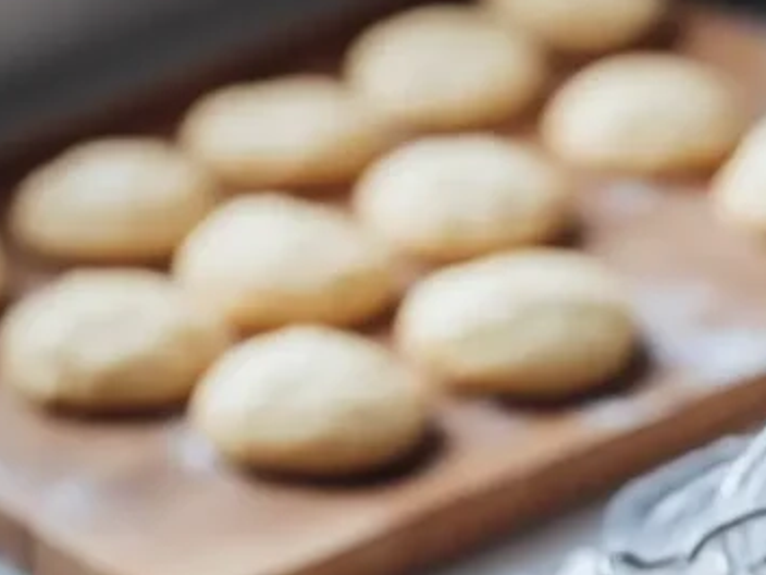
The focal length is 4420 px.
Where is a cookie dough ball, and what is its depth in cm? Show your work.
Position in the image: (519, 323)
Edge pixels: (397, 325), (634, 323)
Span in the image = sqrt((634 - 397)**2 + (325 - 323)**2) = 237 px
Real span ~ 6.2 cm
Distance from the camera = focal length * real span / span in the image = 4420 * 6.2 / 237 = 115.6 cm
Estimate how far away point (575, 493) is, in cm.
114.0
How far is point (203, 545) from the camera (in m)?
1.097
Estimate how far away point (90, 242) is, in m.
1.220
